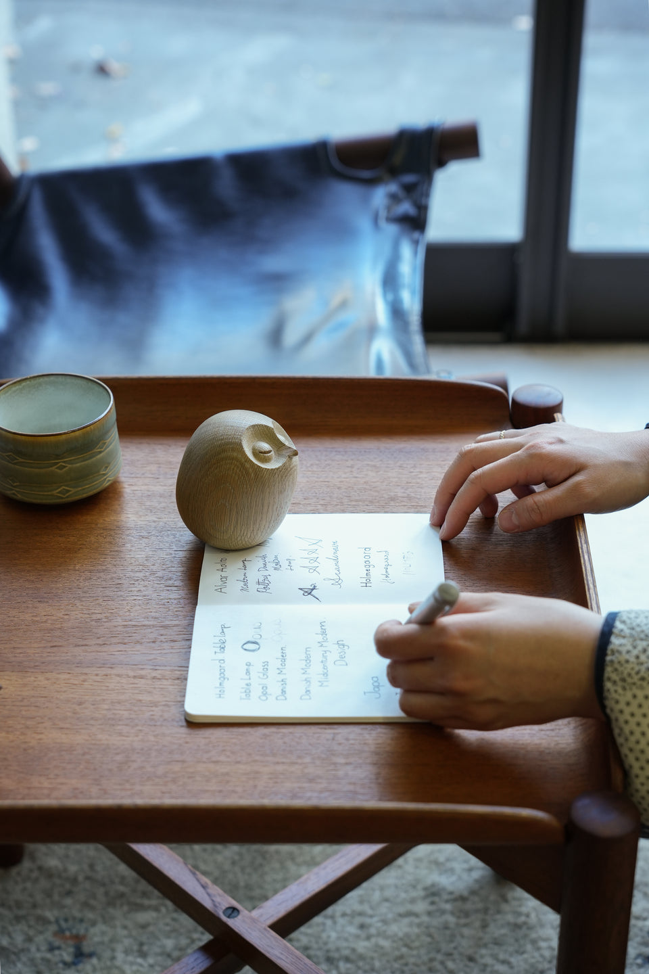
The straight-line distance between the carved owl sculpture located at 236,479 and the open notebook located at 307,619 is 3.8 inches.
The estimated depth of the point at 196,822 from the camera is 28.7 inches.
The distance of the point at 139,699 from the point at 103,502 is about 8.0 inches.
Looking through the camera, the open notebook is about 33.3 inches away.
